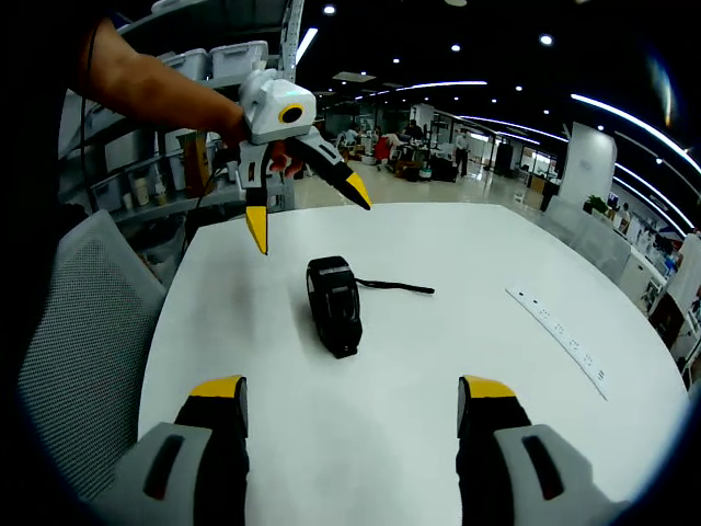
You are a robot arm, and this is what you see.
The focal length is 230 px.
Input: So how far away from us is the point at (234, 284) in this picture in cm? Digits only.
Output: 33.4
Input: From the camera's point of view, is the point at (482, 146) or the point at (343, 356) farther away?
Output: point at (482, 146)
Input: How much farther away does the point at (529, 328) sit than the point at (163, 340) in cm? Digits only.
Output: 5.5
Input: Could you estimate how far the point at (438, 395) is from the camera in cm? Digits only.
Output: 20.4
